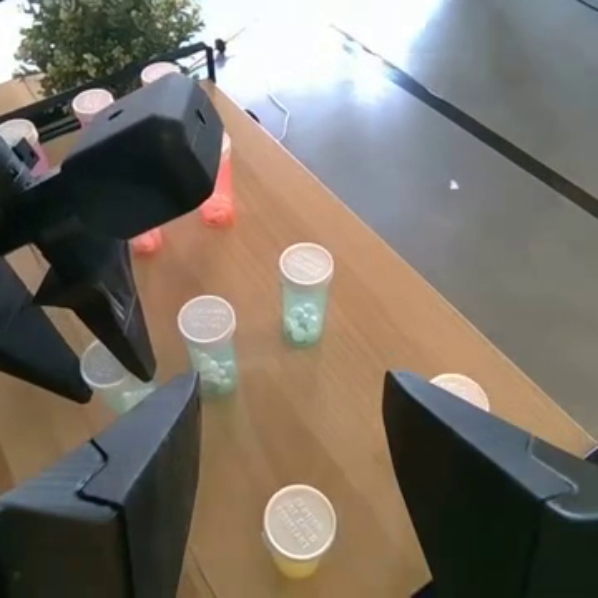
The gripper needs to line up with the white cap seen at (208, 314); what side-to-side move does that take in inches? Leave out the unit. Count right as positive.
-1.2
Distance the end effector must still advance to come level with the white cap seen at (208, 314) in inches? Leave out the unit.
5.3
